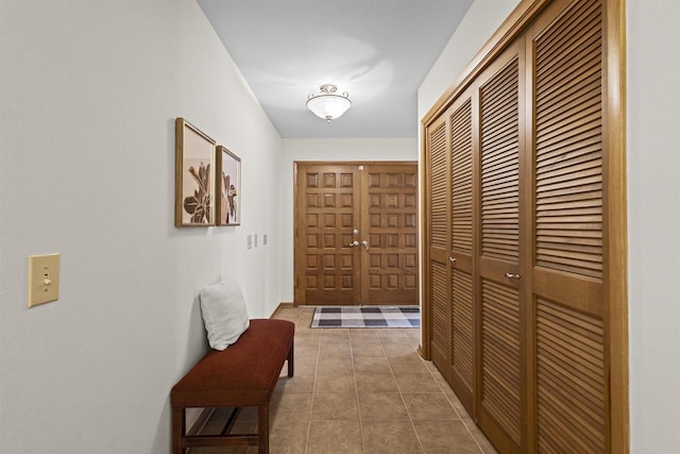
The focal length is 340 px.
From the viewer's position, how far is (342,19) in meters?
2.12

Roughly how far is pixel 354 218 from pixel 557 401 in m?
3.89

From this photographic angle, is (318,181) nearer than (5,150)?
No

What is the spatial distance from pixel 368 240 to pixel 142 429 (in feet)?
12.8

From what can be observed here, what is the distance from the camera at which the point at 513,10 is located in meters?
1.55

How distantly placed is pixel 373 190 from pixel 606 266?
13.4 ft

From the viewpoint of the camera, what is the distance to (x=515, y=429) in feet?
5.20

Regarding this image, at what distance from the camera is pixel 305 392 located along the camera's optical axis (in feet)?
7.89

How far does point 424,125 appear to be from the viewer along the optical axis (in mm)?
3020

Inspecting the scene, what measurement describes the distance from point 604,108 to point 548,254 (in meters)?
0.56

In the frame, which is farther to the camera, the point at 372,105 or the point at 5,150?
the point at 372,105

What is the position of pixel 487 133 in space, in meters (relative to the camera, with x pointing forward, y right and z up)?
(1.88, 0.82, 0.52)

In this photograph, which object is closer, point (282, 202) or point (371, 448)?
point (371, 448)

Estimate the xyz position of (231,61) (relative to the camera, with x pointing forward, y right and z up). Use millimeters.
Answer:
(2582, -830, 1263)

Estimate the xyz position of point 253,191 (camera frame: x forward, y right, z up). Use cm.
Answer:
(341, -87, 35)

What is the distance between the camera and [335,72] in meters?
2.83

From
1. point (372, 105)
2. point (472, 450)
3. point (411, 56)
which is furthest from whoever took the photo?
point (372, 105)

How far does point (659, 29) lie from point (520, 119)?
0.68 m

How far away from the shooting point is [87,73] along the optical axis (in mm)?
1069

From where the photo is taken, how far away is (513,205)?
160 cm

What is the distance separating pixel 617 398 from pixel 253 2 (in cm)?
242

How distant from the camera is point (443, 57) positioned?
2512 mm

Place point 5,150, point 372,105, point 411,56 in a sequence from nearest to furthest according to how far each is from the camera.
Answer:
point 5,150 < point 411,56 < point 372,105
